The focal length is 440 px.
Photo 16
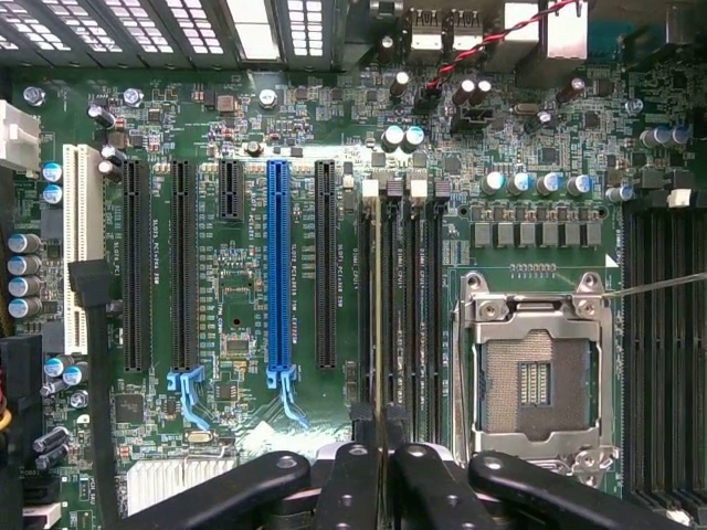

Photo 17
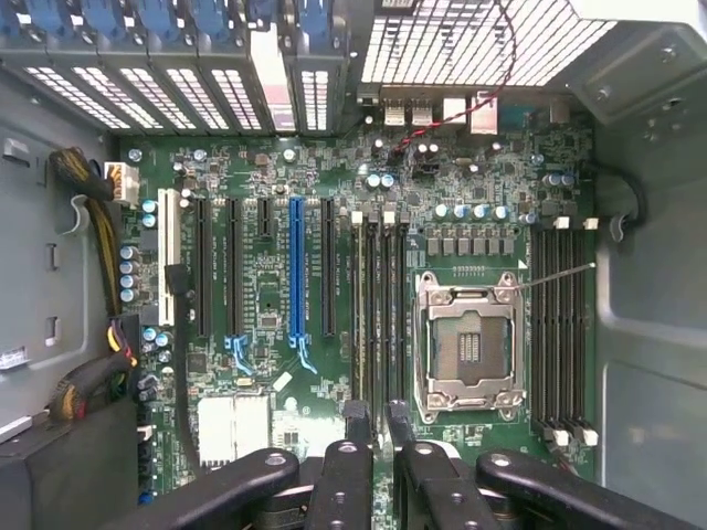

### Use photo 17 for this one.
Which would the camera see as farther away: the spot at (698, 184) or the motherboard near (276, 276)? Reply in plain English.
When the spot at (698, 184) and the motherboard near (276, 276) are compared by camera distance, the farther is the motherboard near (276, 276).

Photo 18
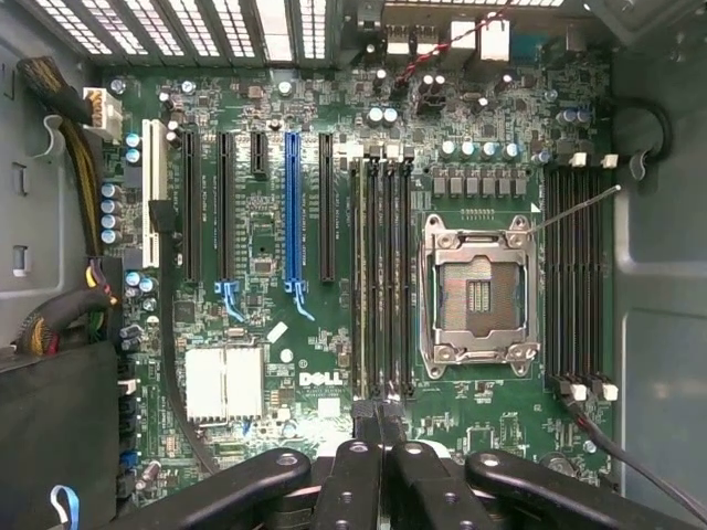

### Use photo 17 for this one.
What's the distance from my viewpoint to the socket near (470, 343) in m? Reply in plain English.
The socket near (470, 343) lies at roughly 0.294 m from the camera.

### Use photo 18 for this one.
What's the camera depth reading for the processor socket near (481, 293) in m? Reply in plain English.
The estimated depth of the processor socket near (481, 293) from the camera is 0.274 m.

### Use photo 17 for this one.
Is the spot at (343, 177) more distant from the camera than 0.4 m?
no

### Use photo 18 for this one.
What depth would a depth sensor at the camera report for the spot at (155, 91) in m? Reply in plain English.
The spot at (155, 91) has a depth from the camera of 0.262 m.

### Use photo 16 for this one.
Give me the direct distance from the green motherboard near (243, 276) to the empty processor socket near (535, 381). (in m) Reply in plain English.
The vector from the green motherboard near (243, 276) to the empty processor socket near (535, 381) has a length of 0.140 m.

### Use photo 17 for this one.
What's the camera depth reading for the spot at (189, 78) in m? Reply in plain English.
The estimated depth of the spot at (189, 78) from the camera is 0.202 m.

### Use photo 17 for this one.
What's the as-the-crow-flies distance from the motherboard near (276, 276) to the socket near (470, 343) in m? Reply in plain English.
Between the motherboard near (276, 276) and the socket near (470, 343), the distance is 0.138 m.

